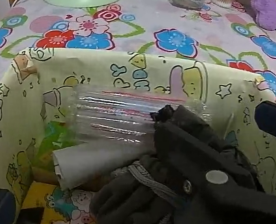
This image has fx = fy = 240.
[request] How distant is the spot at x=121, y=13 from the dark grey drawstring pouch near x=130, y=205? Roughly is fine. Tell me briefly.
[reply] 15 in or so.
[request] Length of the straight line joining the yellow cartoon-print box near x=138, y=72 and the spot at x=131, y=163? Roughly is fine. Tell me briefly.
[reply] Best guess: 3 in.
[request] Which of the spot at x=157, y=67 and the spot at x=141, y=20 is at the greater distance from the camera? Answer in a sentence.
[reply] The spot at x=141, y=20 is further away.
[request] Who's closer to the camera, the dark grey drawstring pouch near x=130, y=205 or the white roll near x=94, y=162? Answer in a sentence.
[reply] The dark grey drawstring pouch is closer to the camera.
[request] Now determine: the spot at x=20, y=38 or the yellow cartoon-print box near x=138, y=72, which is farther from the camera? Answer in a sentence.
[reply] The farther one is the spot at x=20, y=38.
